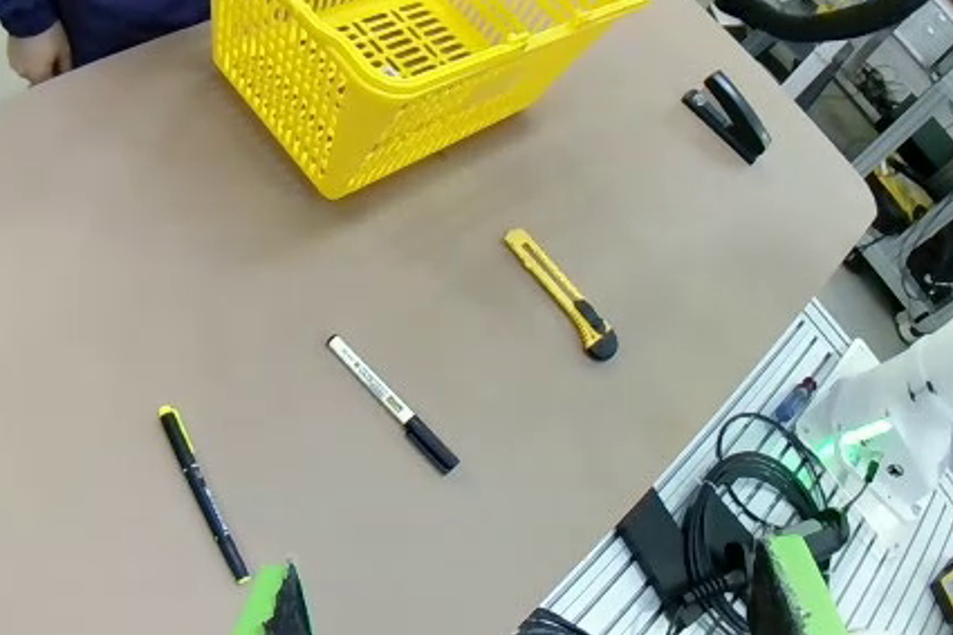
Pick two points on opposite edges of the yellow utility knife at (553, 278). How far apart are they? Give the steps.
Real span ~ 14.5 cm
Edge pixels: (517, 228), (611, 357)
Span in pixels = sqrt((611 - 517)**2 + (357 - 228)**2) = 160 px
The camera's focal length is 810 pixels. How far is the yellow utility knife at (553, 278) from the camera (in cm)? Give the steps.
Depth = focal length * real span / span in pixels = 810 * 14.5 / 160 = 73.4 cm
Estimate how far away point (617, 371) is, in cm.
72.2
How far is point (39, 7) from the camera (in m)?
0.769
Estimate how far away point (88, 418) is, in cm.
52.0
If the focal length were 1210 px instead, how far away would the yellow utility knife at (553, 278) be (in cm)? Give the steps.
Depth = focal length * real span / span in pixels = 1210 * 14.5 / 160 = 109.7 cm
